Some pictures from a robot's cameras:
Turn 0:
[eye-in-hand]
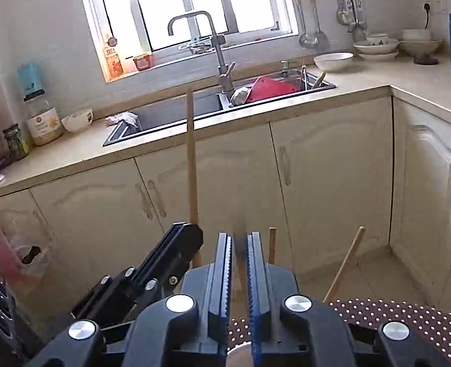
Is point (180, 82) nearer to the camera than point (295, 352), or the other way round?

point (295, 352)

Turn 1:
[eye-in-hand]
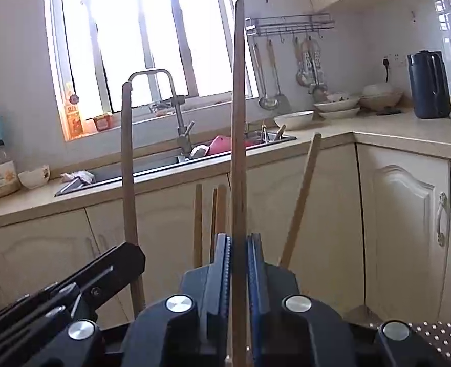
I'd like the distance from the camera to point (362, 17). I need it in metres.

1.40

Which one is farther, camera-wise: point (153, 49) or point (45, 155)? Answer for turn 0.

point (153, 49)

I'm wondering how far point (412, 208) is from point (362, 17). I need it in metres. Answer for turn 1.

1.17

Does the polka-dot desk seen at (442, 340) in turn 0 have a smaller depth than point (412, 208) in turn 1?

yep

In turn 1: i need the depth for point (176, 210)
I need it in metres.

0.87

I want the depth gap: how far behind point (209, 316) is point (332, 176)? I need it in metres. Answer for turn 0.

0.93

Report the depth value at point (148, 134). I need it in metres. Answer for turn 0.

0.95

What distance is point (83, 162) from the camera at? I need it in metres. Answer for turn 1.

1.30

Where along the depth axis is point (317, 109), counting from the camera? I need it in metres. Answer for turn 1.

1.34

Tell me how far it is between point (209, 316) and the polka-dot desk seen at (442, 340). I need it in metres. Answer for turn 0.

0.37

